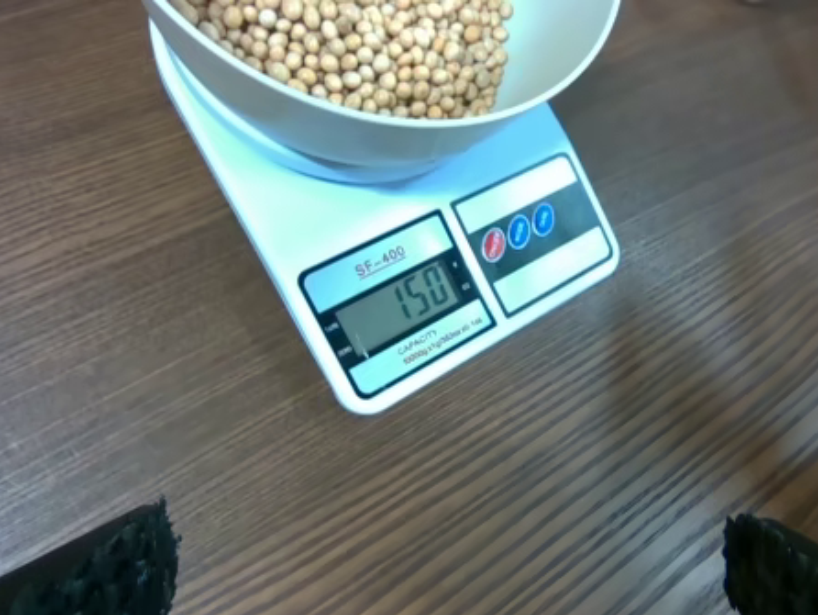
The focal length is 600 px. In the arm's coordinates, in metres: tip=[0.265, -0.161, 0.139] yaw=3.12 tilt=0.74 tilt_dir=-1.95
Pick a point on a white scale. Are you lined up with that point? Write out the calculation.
White scale: pixel (420, 265)
Going straight down, the gripper lands at: (347, 498)
Error right in the image ≈ 0.023 m
Error up in the image ≈ 0.095 m
Image right, in the arm's axes = (cos(yaw), sin(yaw)) = (cos(3.12), sin(3.12)) = (-1.000, 0.022)
Image up, in the arm's axes = (-sin(yaw), cos(yaw)) = (-0.022, -1.000)
Move = error right × image right + error up × image up = 0.023 × (-1.000, 0.022) + 0.095 × (-0.022, -1.000) = (-0.025, -0.094) m
Goal = tip + move = (0.265, -0.161) + (-0.025, -0.094) = (0.240, -0.255) m
Length of the move = √((-0.025)² + (-0.094)²) = 0.097 m
Lined up (within 0.02 m)? 0.097 ≥ 0.02, so no
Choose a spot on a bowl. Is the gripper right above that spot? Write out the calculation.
Bowl: pixel (560, 28)
Going straight down, the gripper lands at: (347, 498)
Error right in the image ≈ 0.061 m
Error up in the image ≈ 0.173 m
Image right, in the arm's axes = (cos(yaw), sin(yaw)) = (cos(3.12), sin(3.12)) = (-1.000, 0.022)
Image up, in the arm's axes = (-sin(yaw), cos(yaw)) = (-0.022, -1.000)
Move = error right × image right + error up × image up = 0.061 × (-1.000, 0.022) + 0.173 × (-0.022, -1.000) = (-0.065, -0.172) m
Goal = tip + move = (0.265, -0.161) + (-0.065, -0.172) = (0.200, -0.333) m
Length of the move = √((-0.065)² + (-0.172)²) = 0.184 m
Lined up (within 0.02 m)? 0.184 ≥ 0.02, so no
